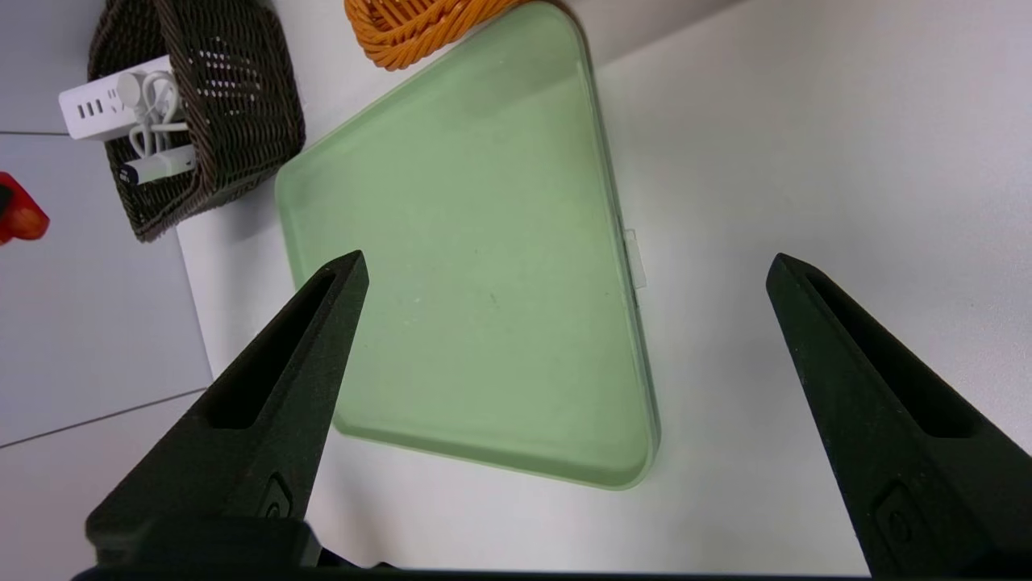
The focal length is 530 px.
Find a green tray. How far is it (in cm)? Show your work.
Position in the image: (456, 182)
Opposite edges: (421, 73), (499, 465)
Apparent size = √((499 − 421)² + (465 − 73)²) = 400 px
Physical size ≈ 27.3 cm
Distance = focal length × physical size / apparent size = 530 × 27.3 / 400 = 36.2 cm
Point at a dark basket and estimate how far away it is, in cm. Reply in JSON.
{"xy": [220, 35], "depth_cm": 41.7}
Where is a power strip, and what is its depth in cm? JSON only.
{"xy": [98, 118], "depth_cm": 53.0}
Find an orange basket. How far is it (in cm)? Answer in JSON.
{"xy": [403, 27], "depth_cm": 22.8}
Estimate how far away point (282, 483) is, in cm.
7.9
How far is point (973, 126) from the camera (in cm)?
17.3
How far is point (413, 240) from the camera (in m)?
0.39
